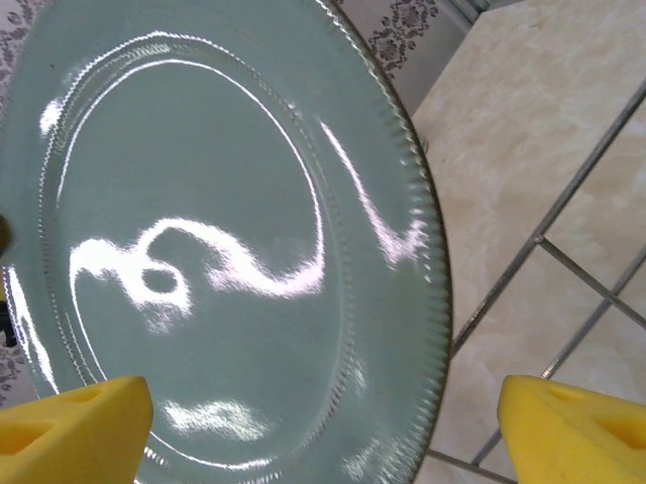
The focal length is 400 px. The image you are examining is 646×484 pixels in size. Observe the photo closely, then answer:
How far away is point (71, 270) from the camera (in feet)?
0.605

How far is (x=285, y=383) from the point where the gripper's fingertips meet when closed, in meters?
0.030

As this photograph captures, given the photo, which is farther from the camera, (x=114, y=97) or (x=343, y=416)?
(x=114, y=97)

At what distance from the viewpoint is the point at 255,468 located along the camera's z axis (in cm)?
13.1

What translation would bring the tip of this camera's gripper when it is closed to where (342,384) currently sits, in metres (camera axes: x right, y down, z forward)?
(0.004, 0.000, 0.009)

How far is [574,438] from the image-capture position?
2.75 inches

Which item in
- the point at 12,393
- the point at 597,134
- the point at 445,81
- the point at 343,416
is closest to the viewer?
the point at 343,416

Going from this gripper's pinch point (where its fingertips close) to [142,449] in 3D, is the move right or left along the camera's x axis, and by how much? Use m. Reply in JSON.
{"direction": "left", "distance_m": 0.041}

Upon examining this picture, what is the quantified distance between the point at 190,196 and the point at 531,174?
0.316 meters

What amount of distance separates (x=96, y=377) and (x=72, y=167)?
0.314 ft

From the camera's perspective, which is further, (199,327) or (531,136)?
(531,136)

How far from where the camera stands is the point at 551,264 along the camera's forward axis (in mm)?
292

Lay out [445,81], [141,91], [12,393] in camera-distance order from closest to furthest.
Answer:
[141,91], [445,81], [12,393]

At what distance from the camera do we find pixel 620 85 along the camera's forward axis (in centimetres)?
31.5

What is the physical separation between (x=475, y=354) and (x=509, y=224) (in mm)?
117

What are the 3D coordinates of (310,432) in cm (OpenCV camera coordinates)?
(-0.4, 5.4, 11.4)

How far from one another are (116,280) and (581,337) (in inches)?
10.30

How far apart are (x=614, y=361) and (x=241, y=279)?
8.95 inches

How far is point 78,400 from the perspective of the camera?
0.246 feet

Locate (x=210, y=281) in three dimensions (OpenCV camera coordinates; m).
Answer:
(-0.039, 0.012, 0.137)

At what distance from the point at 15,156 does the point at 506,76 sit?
1.529 ft

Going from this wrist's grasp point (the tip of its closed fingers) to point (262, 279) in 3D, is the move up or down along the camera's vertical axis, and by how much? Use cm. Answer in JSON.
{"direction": "up", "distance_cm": 2.5}

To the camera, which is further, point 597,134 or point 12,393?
point 12,393

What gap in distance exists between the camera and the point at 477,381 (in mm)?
296

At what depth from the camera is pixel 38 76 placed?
157mm

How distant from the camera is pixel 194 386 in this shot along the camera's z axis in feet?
0.480

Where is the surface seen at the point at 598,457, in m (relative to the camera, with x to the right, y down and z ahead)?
(0.045, 0.035, 0.065)
